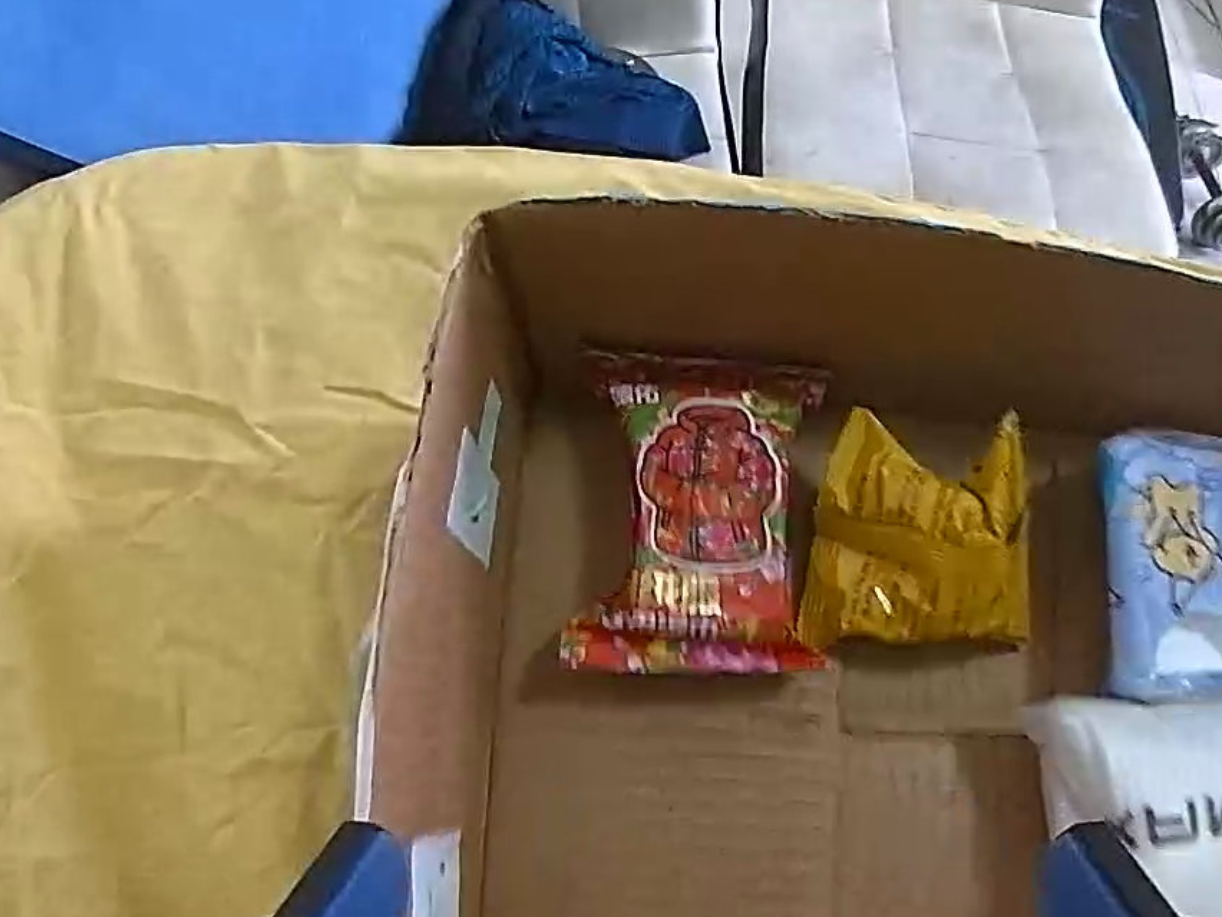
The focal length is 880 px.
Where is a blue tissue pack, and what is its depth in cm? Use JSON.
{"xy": [1188, 550], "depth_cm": 27.5}
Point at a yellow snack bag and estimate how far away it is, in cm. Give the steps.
Position in the image: (917, 557)
Edge pixels: (815, 528), (1024, 528)
Span in the image = 1024 - 815 = 209 px
Actual span ≈ 6.8 cm
Depth = focal length * actual span / span in the image = 880 * 6.8 / 209 = 28.6 cm
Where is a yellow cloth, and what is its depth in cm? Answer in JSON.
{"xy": [72, 576], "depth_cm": 28.3}
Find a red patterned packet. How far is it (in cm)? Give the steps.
Position in the image: (702, 602)
Edge pixels: (690, 674), (715, 360)
Span in the image = sqrt((715 - 690)^2 + (674 - 360)^2) = 315 px
Actual span ≈ 10.2 cm
Depth = focal length * actual span / span in the image = 880 * 10.2 / 315 = 28.5 cm
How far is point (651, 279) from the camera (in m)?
0.244
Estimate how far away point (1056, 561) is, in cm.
30.9
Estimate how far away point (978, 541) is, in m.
0.257
